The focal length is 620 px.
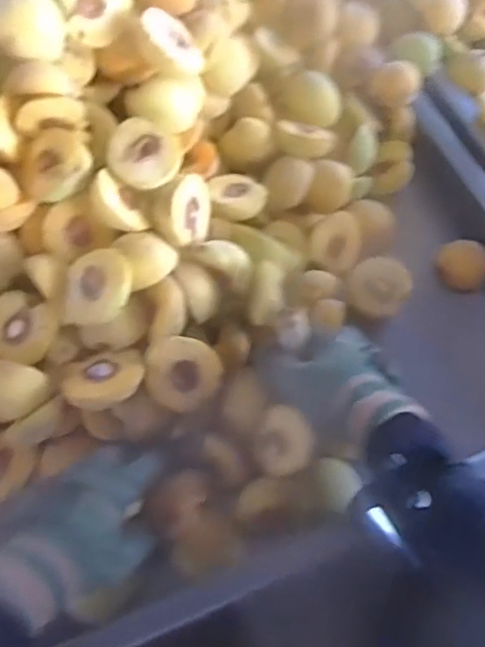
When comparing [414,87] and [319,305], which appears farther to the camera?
[414,87]

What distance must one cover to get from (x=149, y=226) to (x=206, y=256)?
2.29 inches

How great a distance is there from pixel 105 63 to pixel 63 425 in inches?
12.92

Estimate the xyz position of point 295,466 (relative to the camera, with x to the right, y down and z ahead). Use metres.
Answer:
(0.042, 0.113, 0.495)

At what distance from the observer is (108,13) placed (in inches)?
21.06

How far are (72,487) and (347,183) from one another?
1.299 feet

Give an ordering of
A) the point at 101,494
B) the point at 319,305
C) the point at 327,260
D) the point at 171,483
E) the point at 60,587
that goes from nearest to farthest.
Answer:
the point at 60,587 < the point at 101,494 < the point at 171,483 < the point at 319,305 < the point at 327,260

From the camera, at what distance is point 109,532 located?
0.439 meters

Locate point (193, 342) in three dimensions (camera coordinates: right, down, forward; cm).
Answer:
(-4.0, 1.6, 51.5)

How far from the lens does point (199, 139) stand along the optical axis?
620 mm

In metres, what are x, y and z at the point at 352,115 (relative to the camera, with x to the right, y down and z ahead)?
(0.122, -0.231, 0.668)

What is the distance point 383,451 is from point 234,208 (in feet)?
0.927

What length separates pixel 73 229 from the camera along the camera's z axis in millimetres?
542

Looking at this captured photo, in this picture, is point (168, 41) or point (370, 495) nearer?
point (370, 495)

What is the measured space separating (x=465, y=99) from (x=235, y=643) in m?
0.665

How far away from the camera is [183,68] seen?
0.545m

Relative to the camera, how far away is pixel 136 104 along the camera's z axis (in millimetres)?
567

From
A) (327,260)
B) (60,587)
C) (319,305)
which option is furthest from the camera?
(327,260)

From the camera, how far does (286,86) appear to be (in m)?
0.679

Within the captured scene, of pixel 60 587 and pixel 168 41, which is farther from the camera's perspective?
pixel 168 41

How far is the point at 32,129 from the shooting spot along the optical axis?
525 millimetres

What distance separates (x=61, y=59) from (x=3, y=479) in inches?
14.00

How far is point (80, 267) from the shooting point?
0.507m
